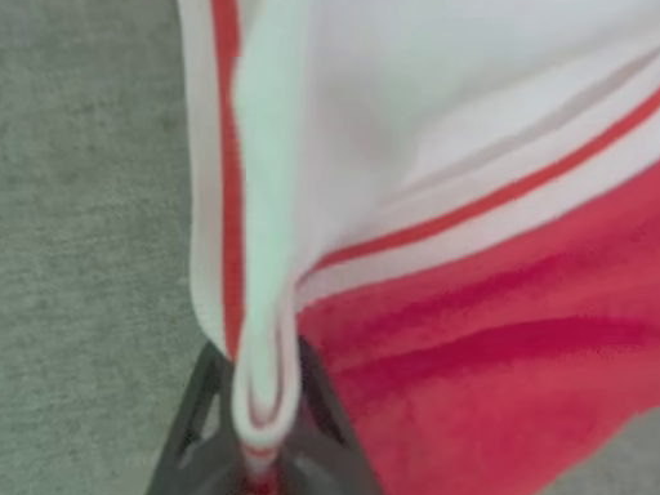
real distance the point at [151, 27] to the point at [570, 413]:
0.10 m.
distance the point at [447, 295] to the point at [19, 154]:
0.08 m.
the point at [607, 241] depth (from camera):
0.12 m.
